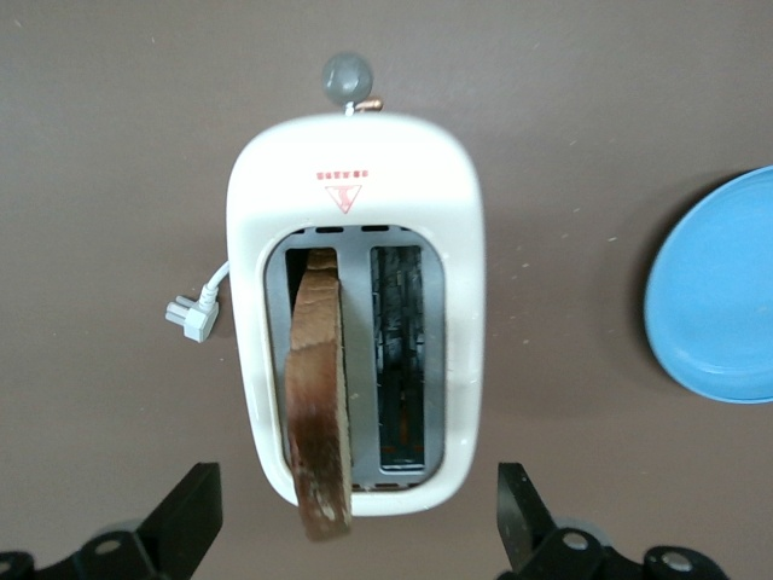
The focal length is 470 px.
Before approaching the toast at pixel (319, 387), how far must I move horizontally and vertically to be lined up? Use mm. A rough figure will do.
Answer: left 16, up 27
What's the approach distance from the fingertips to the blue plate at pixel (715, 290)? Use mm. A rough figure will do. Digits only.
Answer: 227
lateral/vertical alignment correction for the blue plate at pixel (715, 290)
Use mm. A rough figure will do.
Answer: right 281, up 46
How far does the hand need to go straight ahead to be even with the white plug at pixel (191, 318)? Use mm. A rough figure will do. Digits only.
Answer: 220
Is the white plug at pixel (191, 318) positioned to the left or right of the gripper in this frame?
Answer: left
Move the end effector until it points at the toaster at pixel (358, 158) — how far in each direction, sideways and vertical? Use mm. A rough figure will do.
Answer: left 4, up 119
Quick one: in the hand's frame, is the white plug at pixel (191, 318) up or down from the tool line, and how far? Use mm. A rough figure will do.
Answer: up 24
